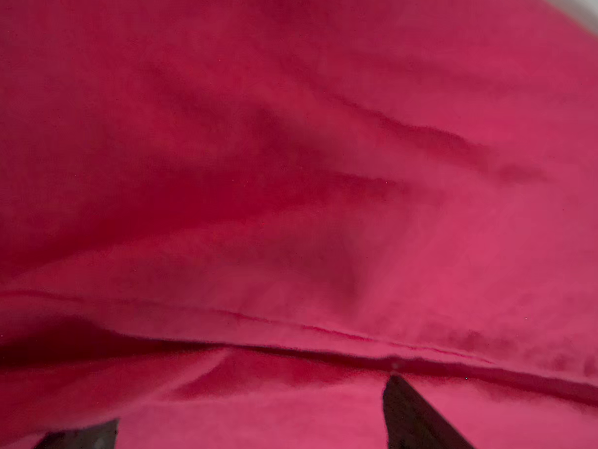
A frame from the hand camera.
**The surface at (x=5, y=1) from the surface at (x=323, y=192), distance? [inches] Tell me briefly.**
3.3in or so.

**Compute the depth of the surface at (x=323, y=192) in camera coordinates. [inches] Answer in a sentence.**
I'd say 3.8in.

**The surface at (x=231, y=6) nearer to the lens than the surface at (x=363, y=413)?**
yes

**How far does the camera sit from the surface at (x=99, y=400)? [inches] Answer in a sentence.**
It's about 3.1in away.

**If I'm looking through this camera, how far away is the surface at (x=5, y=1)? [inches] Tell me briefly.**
Close to 2.3in.

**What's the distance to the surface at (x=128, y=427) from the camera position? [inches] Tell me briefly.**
Roughly 3.8in.

